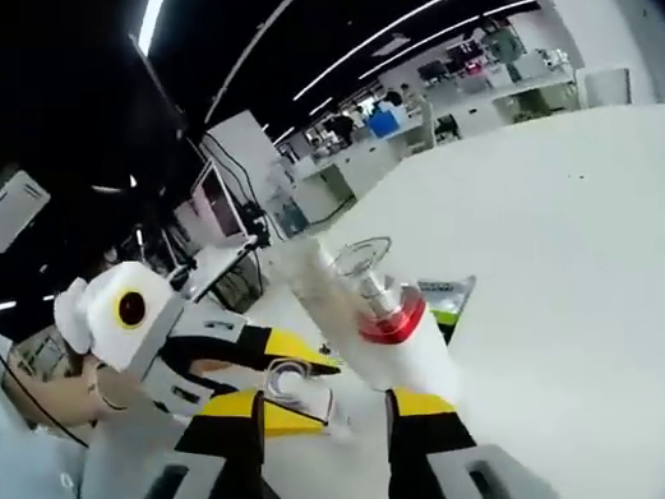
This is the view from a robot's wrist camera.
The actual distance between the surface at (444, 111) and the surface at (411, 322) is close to 262.2 centimetres.
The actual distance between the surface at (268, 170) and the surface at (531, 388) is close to 441.9 centimetres.
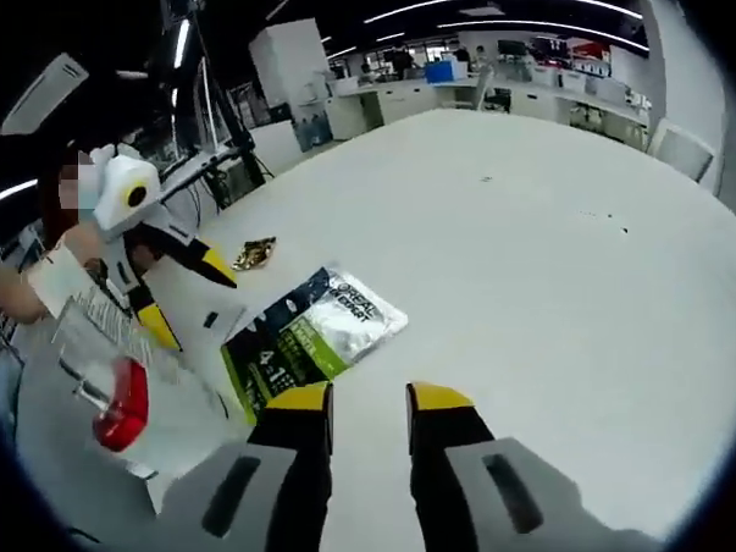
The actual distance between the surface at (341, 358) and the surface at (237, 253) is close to 26.4 centimetres.
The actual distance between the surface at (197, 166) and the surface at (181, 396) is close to 50.3 centimetres.
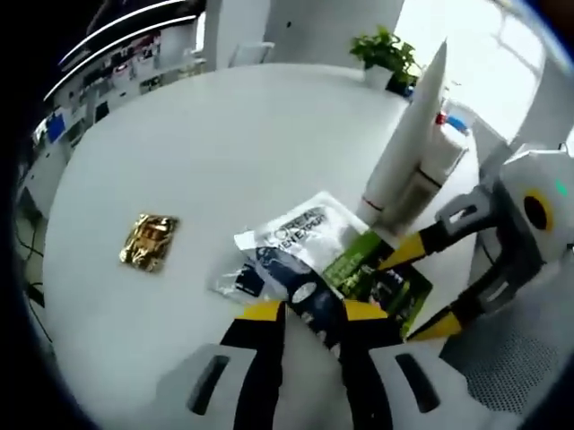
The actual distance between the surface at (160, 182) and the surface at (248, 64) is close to 114.0 centimetres.
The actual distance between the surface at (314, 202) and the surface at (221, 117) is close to 26.8 centimetres.
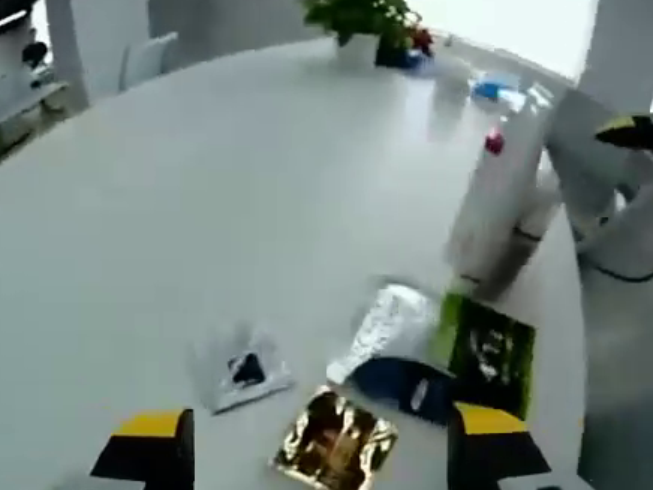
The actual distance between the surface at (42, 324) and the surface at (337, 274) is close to 28.4 centimetres.
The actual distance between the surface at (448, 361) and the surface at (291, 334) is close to 12.0 centimetres.
